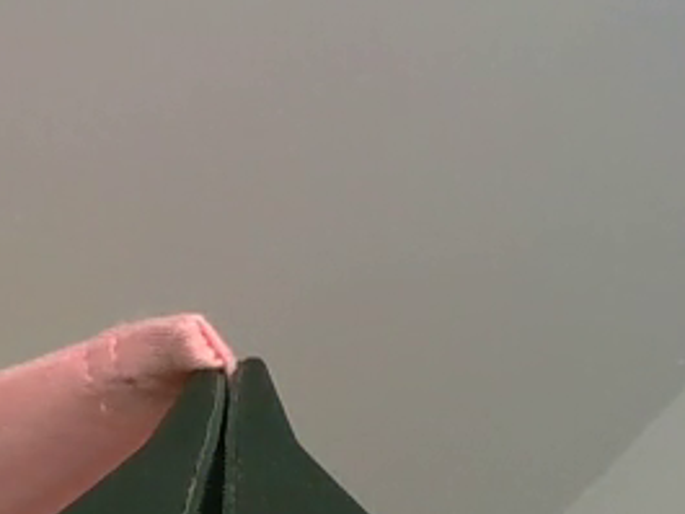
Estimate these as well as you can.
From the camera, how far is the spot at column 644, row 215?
Maybe 58.6 cm.
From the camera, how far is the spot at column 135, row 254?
Maybe 60.2 cm.
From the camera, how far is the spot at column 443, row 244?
Maybe 59.7 cm.
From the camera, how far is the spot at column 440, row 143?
Maybe 55.8 cm.
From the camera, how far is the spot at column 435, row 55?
Maybe 52.7 cm.
